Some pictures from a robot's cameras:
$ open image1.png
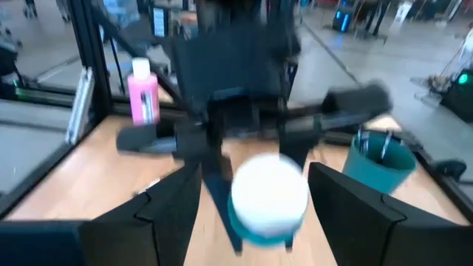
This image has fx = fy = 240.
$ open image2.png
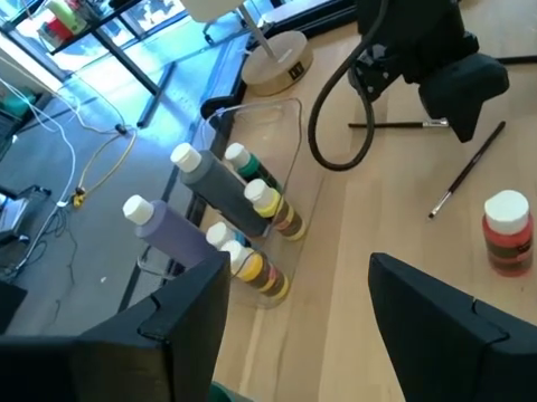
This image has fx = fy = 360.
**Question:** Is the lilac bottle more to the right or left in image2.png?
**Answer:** left

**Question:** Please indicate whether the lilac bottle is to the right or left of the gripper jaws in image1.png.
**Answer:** left

